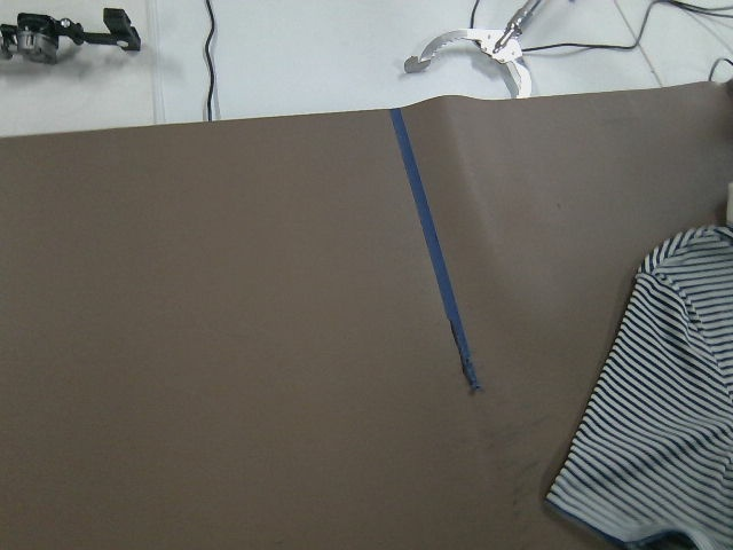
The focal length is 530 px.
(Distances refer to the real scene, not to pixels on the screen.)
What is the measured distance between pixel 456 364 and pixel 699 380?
19.2 centimetres

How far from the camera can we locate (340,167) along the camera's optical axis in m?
0.440

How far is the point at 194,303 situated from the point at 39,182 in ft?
0.498

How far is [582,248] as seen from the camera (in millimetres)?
445

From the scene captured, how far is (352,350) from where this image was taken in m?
0.381

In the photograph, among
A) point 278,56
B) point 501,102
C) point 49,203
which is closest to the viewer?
point 49,203

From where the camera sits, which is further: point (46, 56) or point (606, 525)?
point (46, 56)

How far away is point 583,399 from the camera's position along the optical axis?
1.291 feet

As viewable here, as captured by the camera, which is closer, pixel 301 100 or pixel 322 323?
pixel 322 323

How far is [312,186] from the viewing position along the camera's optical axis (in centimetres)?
43.0

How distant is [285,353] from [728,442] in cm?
33.3

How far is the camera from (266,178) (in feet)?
1.401

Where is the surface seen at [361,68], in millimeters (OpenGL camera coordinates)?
(-7, 245, -622)

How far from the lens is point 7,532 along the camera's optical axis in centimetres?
30.7

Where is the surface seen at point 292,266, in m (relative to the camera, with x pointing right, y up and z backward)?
(-0.056, 0.009, -0.400)

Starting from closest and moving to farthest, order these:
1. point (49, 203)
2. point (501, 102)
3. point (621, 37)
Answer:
point (49, 203) → point (501, 102) → point (621, 37)

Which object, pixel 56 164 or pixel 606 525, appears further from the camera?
pixel 56 164

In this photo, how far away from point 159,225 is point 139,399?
0.423ft

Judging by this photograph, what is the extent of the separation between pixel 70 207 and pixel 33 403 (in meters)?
0.143

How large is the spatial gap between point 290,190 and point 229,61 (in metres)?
0.261

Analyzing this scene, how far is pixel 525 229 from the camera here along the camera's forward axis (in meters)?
0.443

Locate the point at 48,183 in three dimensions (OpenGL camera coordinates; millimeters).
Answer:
(-238, 70, -397)

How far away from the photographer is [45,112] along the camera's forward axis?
0.534 metres
